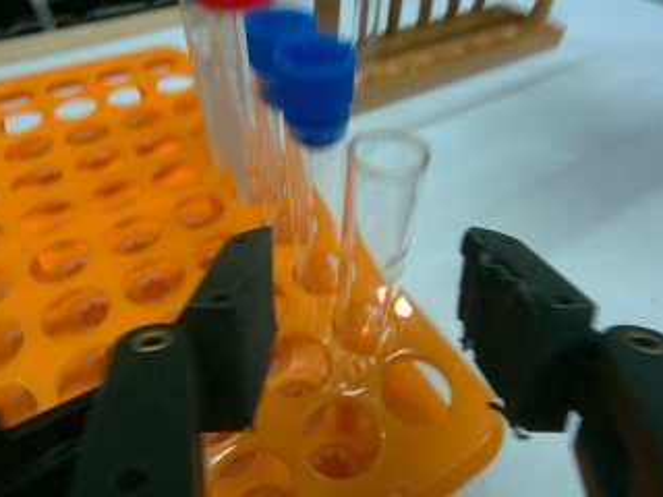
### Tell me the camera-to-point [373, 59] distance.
~30.9 cm

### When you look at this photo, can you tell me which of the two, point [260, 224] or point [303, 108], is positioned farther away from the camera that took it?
point [260, 224]

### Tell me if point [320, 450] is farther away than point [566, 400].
yes

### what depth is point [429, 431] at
~10.6 cm

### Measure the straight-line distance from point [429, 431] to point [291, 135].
~7.6 cm

